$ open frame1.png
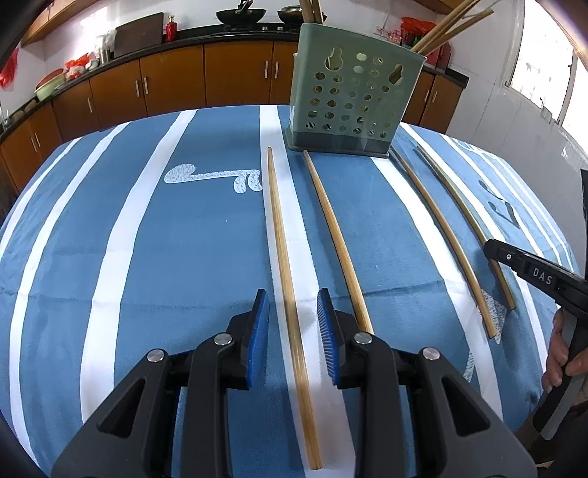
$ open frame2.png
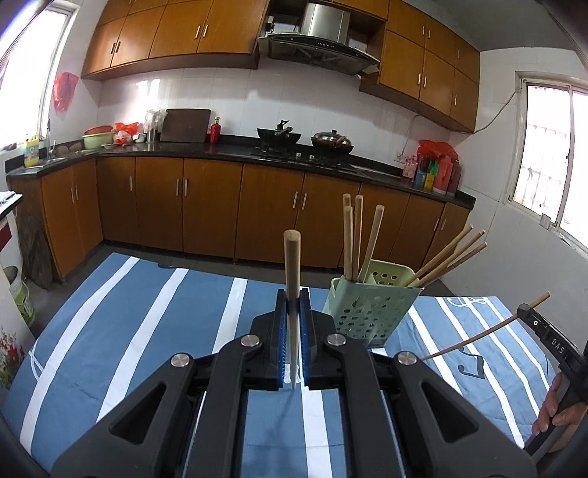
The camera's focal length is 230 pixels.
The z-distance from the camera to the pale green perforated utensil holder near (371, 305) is 300 mm.
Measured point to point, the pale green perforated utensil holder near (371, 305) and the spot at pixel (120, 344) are 382 mm apart.
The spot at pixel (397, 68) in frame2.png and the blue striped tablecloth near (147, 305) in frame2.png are 1949 mm apart.
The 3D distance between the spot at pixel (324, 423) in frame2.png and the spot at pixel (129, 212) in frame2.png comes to 1671 mm.
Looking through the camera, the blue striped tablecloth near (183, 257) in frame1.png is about 140 mm away.
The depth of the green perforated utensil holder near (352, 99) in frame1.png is 194 mm.
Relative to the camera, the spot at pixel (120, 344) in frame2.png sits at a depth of 240 mm.
